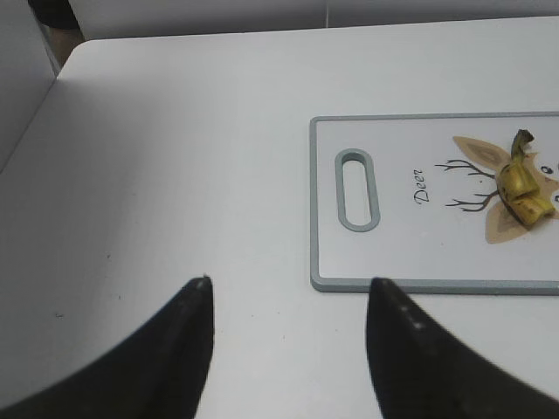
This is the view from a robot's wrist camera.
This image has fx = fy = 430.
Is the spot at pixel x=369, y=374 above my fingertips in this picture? No
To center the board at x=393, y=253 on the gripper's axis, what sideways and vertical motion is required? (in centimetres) Right 9.7 cm and down 11.4 cm
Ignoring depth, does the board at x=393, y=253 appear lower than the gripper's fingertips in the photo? No
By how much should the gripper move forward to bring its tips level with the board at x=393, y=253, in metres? 0.248 m
